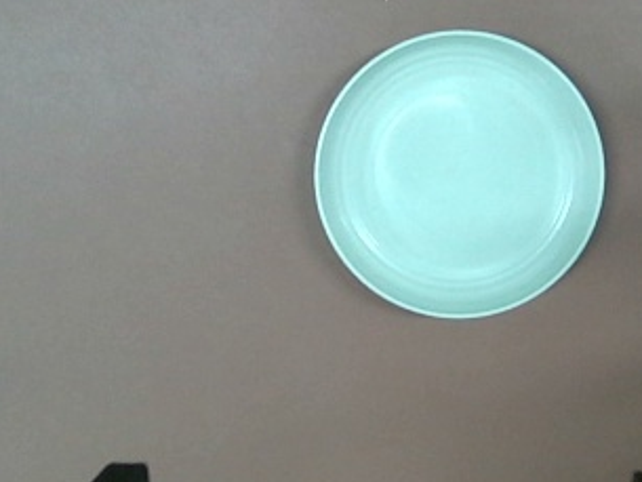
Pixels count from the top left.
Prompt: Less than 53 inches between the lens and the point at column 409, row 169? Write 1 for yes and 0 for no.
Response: 1

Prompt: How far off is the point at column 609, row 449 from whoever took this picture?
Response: ~22.6 inches

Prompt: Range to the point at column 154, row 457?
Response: ~24.9 inches

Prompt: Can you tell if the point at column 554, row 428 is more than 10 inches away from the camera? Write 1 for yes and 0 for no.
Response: 1

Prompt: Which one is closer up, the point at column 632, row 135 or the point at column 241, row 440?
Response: the point at column 632, row 135

